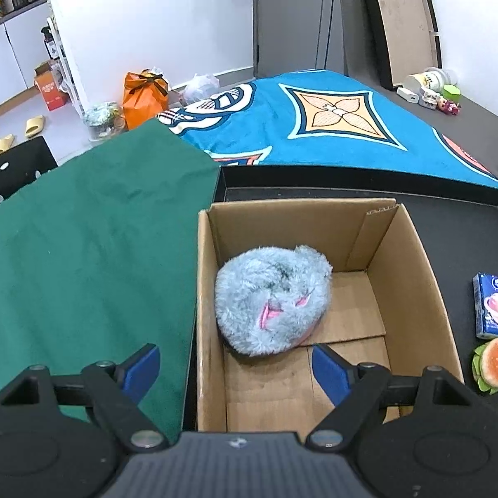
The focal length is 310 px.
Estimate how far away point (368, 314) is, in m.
0.257
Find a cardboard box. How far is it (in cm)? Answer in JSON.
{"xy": [386, 315], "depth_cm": 24.3}
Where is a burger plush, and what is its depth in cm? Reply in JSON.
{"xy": [494, 360], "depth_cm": 20.4}
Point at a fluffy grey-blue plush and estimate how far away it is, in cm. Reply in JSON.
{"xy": [272, 295], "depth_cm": 21.0}
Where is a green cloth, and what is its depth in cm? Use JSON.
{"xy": [77, 272], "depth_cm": 31.4}
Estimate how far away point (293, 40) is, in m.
1.099
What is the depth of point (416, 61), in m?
0.583
